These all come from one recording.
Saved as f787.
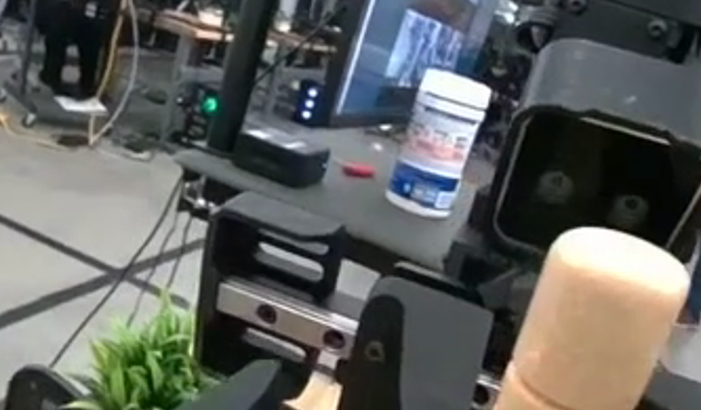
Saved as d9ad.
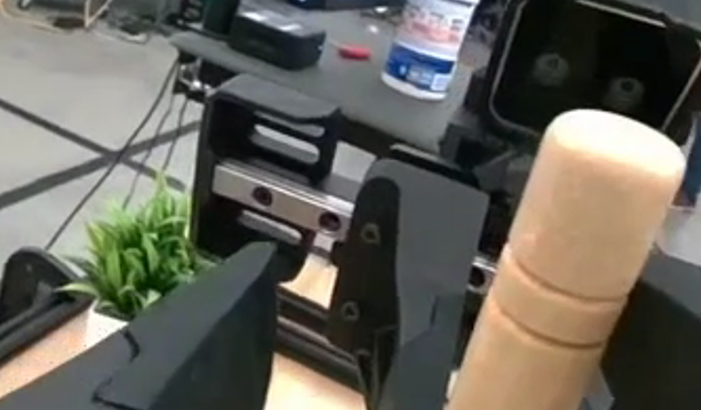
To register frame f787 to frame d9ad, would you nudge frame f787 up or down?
up
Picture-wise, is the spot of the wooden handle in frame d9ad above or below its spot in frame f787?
above
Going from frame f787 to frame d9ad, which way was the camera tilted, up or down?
down
